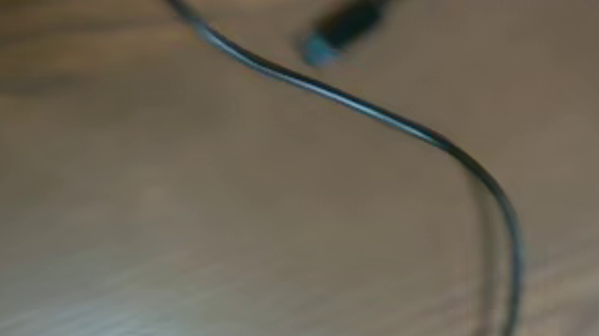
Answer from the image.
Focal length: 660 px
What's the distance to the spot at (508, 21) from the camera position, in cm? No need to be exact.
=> The spot at (508, 21) sits about 33 cm away.
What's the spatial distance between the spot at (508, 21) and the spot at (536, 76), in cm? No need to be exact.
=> Around 3 cm, point to point.
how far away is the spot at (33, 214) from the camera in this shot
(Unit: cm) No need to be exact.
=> Estimated at 25 cm.
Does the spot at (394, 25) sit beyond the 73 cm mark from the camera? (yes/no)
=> No
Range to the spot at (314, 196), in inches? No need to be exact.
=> I'd estimate 11 in.
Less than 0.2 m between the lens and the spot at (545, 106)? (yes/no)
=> No
